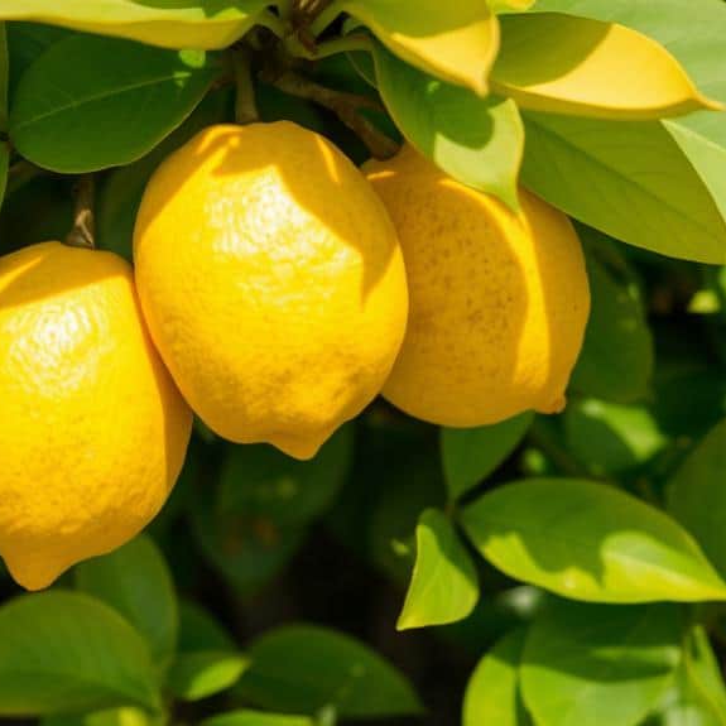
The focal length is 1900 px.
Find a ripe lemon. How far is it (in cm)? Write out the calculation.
Location: (53, 410)
Opposite edges: (48, 243), (53, 581)
Size in pixels = sqrt((53 - 48)^2 + (581 - 243)^2) = 338 px
True size ≈ 8.3 cm
Distance from the camera = focal length * true size / size in pixels = 1900 * 8.3 / 338 = 46.7 cm
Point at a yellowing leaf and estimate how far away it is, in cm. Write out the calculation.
Location: (590, 70)
Opposite edges: (500, 52), (720, 106)
Size in pixels = sqrt((720 - 500)^2 + (106 - 52)^2) = 227 px
True size ≈ 5.2 cm
Distance from the camera = focal length * true size / size in pixels = 1900 * 5.2 / 227 = 43.5 cm
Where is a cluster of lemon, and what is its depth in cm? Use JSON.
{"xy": [241, 335], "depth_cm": 44.3}
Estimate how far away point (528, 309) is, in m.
0.478
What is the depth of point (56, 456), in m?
0.457
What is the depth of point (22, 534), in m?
0.466
